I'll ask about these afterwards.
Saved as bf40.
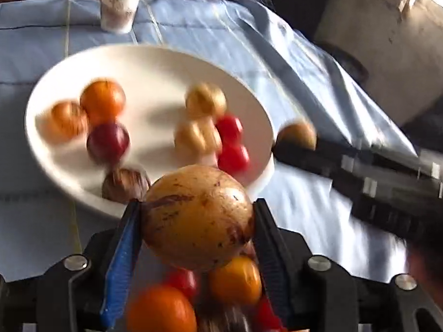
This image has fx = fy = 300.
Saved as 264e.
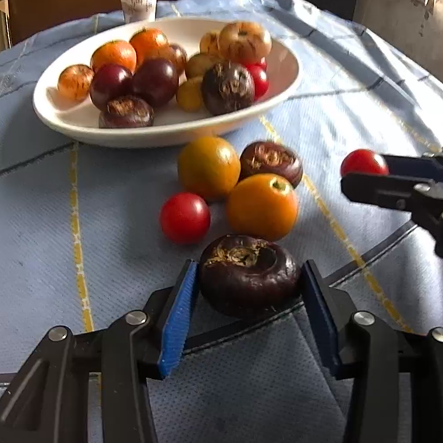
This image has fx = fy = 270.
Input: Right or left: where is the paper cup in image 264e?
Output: left
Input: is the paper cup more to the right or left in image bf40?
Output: left
